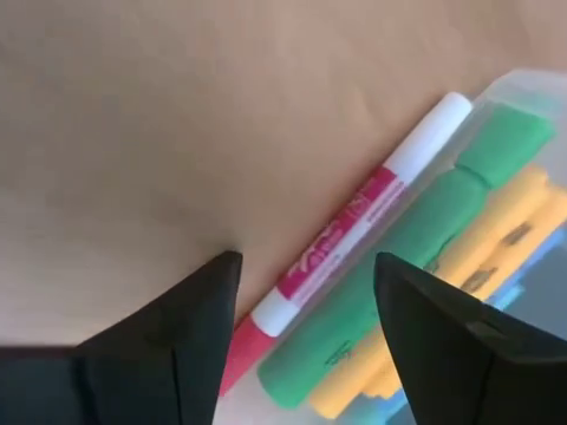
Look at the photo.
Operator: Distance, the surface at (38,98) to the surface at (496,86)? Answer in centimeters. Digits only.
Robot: 11.4
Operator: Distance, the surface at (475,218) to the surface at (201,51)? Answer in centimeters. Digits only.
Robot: 9.2
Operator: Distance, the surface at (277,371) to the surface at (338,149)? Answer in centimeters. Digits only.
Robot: 7.1
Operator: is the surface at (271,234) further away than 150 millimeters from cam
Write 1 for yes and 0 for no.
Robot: 0
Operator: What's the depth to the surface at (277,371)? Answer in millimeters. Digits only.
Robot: 118
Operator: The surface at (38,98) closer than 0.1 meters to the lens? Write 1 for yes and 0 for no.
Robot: 1
